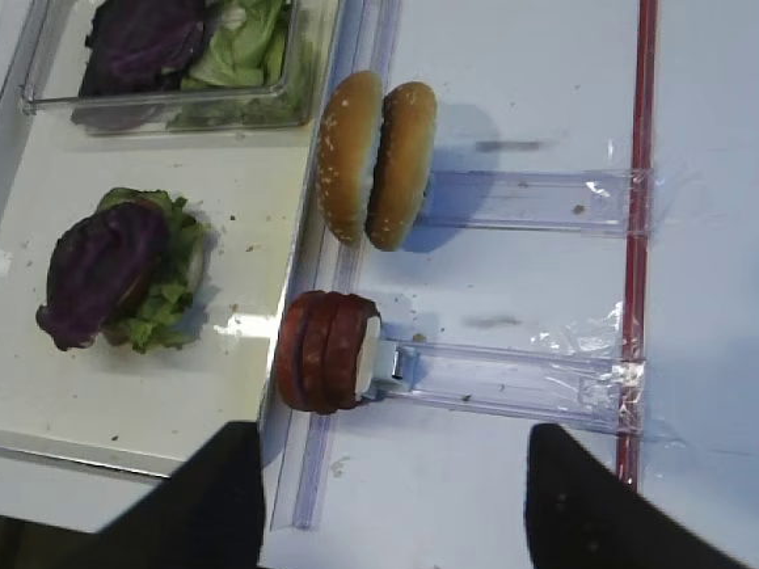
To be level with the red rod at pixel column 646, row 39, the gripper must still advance 32 centimetres.
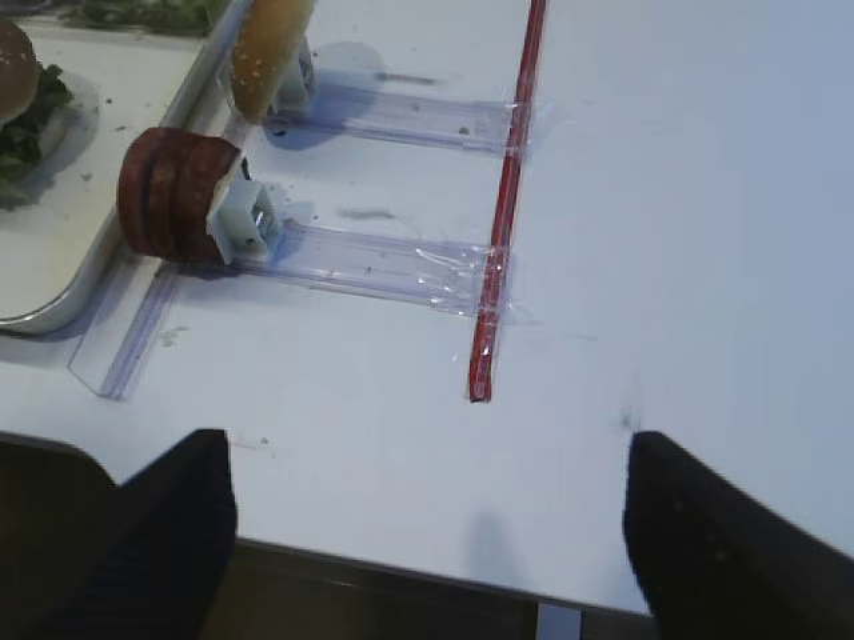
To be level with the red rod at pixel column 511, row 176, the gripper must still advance 28 centimetres.
